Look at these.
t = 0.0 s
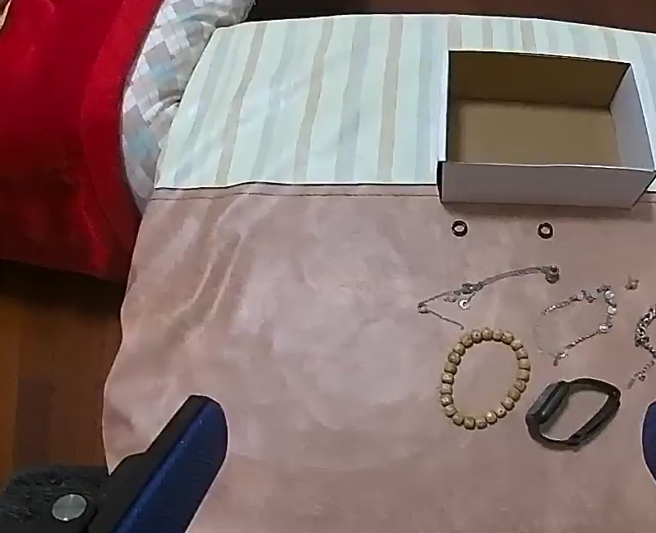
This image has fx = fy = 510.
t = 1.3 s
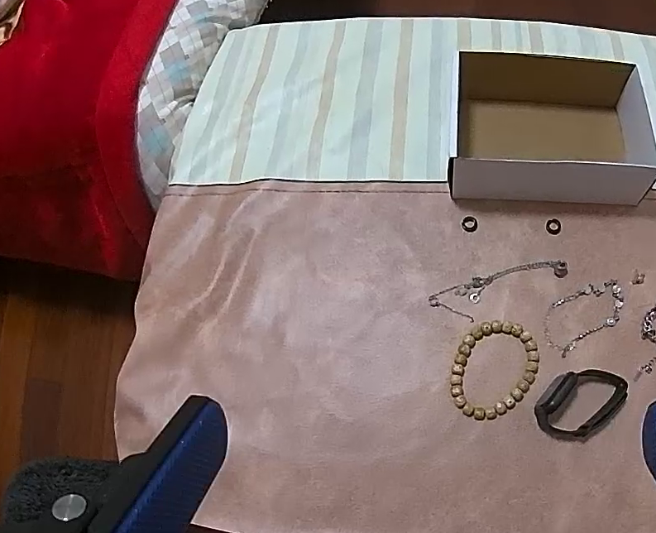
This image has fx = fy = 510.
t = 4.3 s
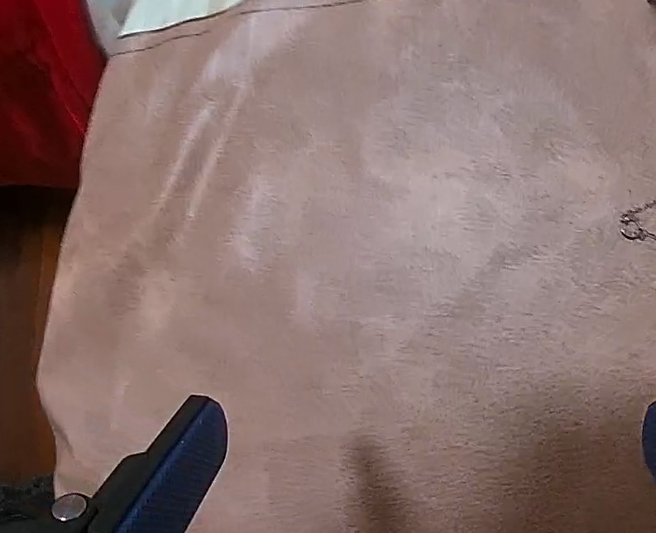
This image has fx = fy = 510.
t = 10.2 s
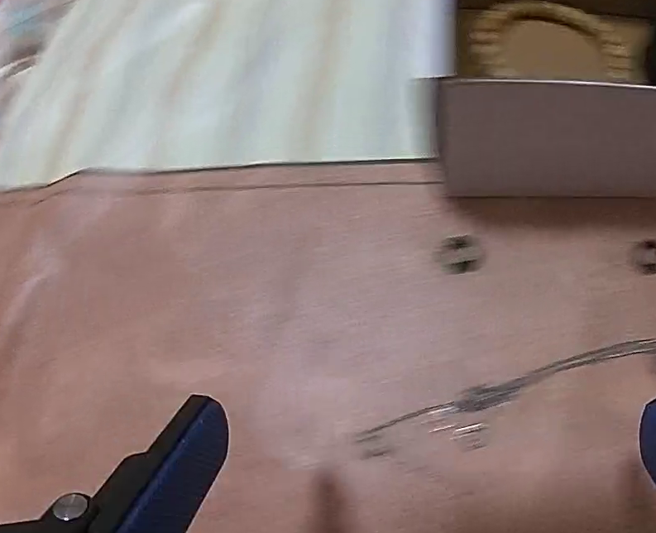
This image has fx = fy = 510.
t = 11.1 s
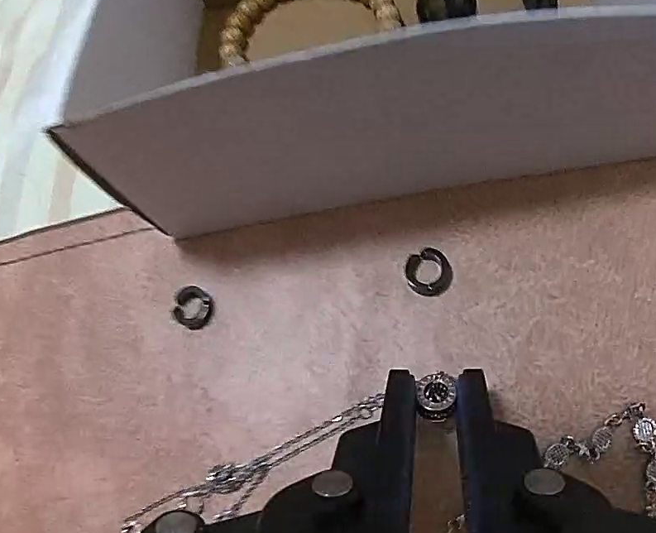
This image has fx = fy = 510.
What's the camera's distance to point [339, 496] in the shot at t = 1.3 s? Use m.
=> about 0.373 m
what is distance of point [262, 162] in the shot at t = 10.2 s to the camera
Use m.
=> about 0.224 m
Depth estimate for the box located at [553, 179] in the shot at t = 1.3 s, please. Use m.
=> about 0.383 m
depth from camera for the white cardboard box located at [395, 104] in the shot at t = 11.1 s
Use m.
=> about 0.113 m
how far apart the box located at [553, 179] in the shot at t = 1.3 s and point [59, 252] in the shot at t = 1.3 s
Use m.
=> about 0.708 m
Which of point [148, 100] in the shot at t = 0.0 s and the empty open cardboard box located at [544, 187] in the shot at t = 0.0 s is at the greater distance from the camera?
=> point [148, 100] in the shot at t = 0.0 s
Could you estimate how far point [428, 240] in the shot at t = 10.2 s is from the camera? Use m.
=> about 0.191 m
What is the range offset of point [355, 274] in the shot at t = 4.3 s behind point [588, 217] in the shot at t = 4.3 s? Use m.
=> about 0.032 m
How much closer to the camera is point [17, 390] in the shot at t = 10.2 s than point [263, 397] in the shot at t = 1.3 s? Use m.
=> 0.202 m
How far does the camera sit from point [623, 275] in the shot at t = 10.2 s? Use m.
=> about 0.167 m
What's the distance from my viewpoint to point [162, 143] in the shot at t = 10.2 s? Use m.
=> about 0.243 m
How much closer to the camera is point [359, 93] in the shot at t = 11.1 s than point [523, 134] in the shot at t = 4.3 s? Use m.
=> 0.059 m
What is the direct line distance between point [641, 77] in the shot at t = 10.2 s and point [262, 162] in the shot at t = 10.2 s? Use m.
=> about 0.182 m
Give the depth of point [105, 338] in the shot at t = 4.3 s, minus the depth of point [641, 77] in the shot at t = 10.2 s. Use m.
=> 0.039 m
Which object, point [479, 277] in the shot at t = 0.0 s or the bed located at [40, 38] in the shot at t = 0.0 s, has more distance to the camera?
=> the bed located at [40, 38] in the shot at t = 0.0 s
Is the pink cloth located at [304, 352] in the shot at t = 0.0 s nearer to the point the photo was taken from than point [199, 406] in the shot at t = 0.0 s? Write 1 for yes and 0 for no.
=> 0
